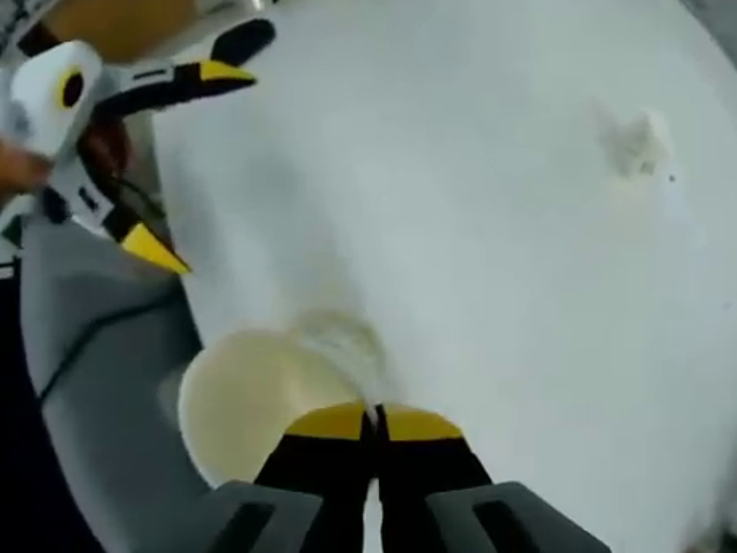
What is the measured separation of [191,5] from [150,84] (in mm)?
1680

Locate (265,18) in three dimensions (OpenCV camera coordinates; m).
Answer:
(-0.153, -0.376, 0.379)

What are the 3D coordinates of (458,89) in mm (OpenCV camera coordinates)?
(103, -212, 338)

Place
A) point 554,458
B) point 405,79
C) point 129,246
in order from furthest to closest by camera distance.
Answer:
point 405,79 > point 554,458 > point 129,246

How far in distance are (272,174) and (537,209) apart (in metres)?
0.277

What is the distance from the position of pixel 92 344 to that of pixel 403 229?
320 mm

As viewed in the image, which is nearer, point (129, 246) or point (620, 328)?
point (129, 246)

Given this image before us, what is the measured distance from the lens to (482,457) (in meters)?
0.281

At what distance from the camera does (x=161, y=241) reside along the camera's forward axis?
202 millimetres

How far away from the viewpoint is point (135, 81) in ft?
0.602

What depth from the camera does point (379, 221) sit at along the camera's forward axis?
1.054 ft

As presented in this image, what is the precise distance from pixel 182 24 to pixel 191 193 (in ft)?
5.489

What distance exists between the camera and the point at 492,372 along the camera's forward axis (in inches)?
11.54

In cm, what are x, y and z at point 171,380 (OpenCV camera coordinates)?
(-20.5, 11.2, 30.3)

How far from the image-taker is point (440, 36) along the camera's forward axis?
13.84 inches

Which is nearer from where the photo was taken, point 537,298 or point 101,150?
point 101,150

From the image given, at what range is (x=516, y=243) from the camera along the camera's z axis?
309mm

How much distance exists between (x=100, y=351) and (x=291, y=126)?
30.8 cm

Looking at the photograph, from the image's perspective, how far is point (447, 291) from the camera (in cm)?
30.7

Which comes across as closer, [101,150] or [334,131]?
[101,150]

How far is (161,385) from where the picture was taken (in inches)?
11.44

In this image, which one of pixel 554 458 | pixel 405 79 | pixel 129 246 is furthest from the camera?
pixel 405 79

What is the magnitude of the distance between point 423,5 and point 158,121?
404 millimetres
